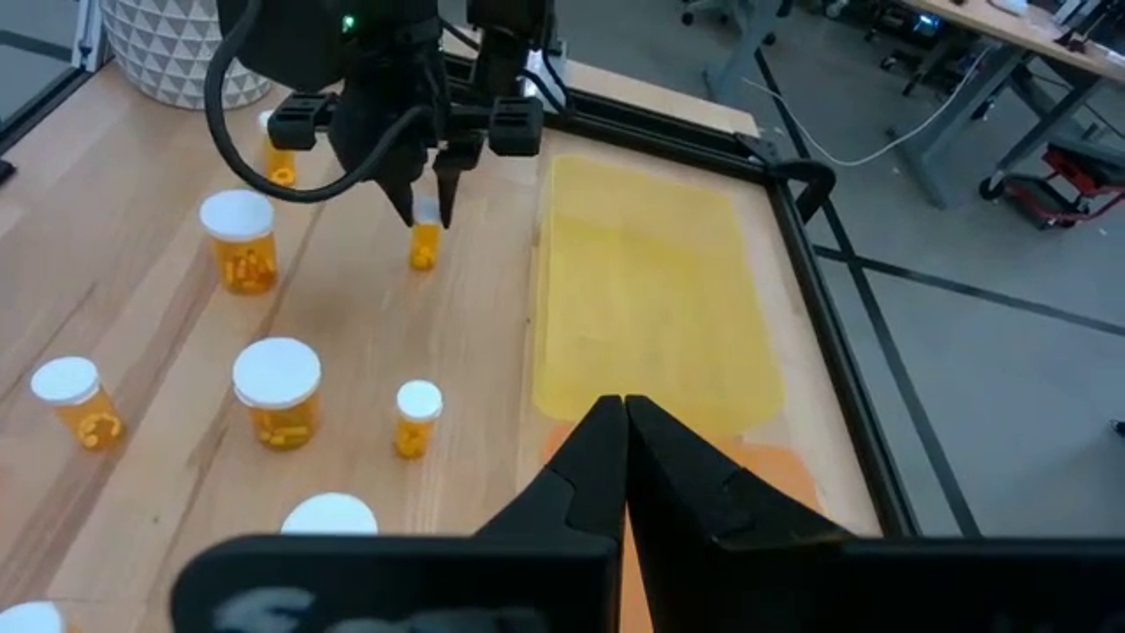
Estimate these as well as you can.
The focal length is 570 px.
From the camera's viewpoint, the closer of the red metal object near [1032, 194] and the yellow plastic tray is the yellow plastic tray.
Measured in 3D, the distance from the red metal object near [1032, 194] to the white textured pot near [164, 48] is 376 cm.
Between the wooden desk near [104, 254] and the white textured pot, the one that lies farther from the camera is the white textured pot.
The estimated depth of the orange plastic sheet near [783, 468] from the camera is 39 cm.
